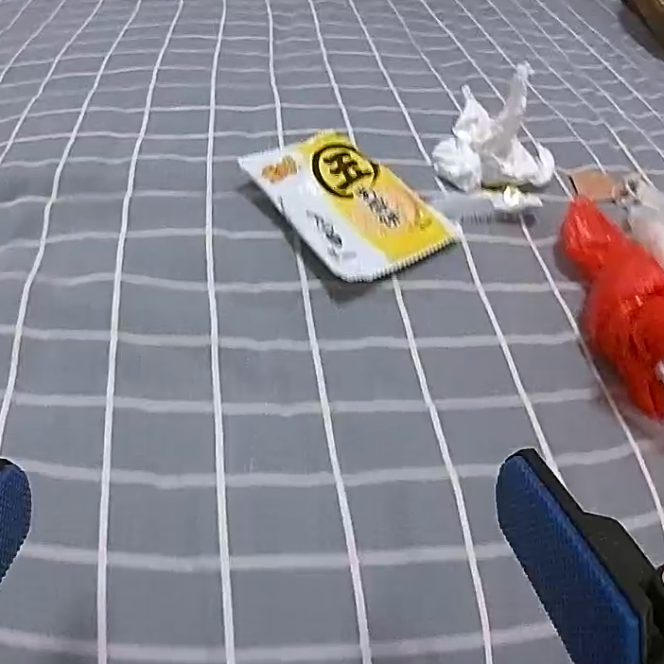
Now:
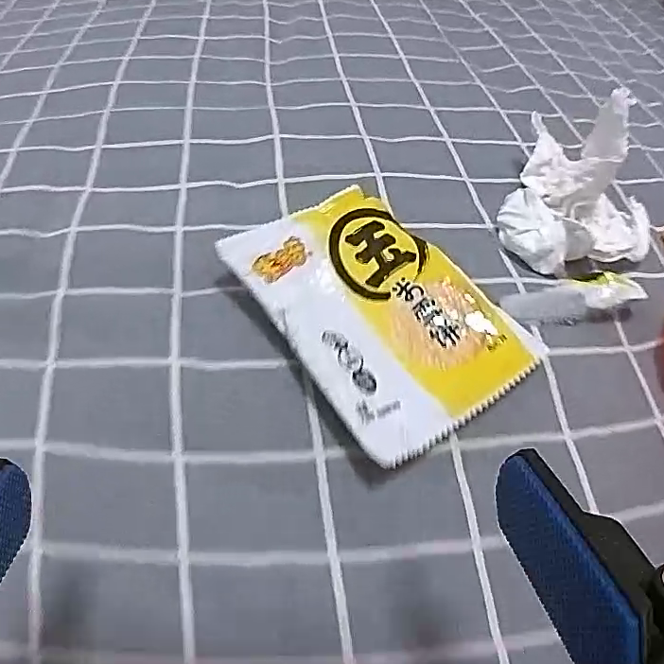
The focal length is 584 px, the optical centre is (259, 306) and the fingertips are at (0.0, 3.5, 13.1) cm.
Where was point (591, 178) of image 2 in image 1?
[502, 126]
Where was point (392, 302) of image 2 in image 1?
[353, 199]
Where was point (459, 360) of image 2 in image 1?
[399, 234]
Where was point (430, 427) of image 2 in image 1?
[377, 267]
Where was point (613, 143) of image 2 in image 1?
[517, 101]
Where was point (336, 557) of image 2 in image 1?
[314, 345]
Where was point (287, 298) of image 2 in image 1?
[283, 191]
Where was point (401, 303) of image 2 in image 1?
[360, 200]
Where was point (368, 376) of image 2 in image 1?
[337, 237]
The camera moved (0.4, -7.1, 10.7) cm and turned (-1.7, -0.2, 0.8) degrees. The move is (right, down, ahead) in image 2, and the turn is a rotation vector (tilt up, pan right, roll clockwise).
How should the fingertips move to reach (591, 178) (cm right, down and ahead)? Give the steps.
Same point in image 1: (502, 126)
Lens distortion: too large to triangulate
Depth ≈ 24.3 cm
Right of the camera ≈ 16.0 cm
Down from the camera ≈ -6.2 cm
From the fingertips = (right, down, depth) − fingertips = (16.0, -6.2, 24.3) − (0.0, 3.5, 13.1) = (16.0, -9.7, 11.2) cm
Between the fingers? no
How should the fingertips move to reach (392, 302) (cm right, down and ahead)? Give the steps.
Same point in image 1: (353, 199)
Lens distortion: small
Without the rotation = (353, 199) rotated by (1.7, 0.2, -0.8) degrees = (354, 180)
Parallax in y = 180 − 302 = -122 px
Pixels from centre = 180 − 306 = -126 px
Depth = (focal length × move down − pixels from centre × move ahead) ÷ parallax = (584 × (-7.1) − (-126) × 10.7) ÷ (-122) = (-4146.4 − (-1348.2)) ÷ (-122) = -2798.2 ÷ (-122) = 22.9 cm
Right of the camera = (x − centre x) × depth ÷ focal length = (392 − 259) × 22.9 ÷ 584 = 5.2 cm
Down from the camera = (y − centre y) × depth ÷ focal length = (302 − 306) × 22.9 ÷ 584 = -0.2 cm
From the fingertips = (right, down, depth) − fingertips = (5.2, -0.2, 22.9) − (0.0, 3.5, 13.1) = (5.2, -3.7, 9.8) cm
Between the fingers? no
